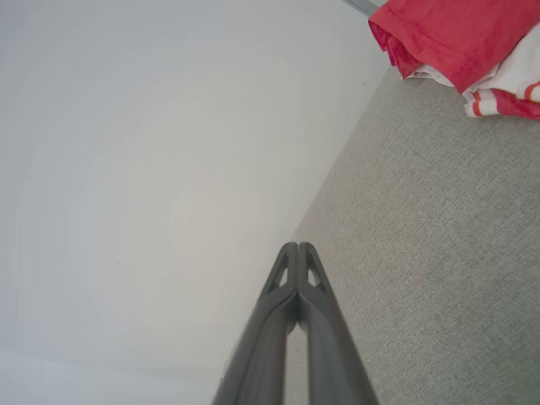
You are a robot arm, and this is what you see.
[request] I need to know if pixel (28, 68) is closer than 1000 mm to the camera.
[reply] yes
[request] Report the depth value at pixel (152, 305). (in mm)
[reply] 804 mm
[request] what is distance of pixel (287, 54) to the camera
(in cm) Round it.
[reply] 53 cm
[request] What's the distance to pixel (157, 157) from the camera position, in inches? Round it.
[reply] 24 in
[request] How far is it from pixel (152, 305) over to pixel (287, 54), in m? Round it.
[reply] 0.73 m
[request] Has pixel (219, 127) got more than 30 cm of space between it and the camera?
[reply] yes
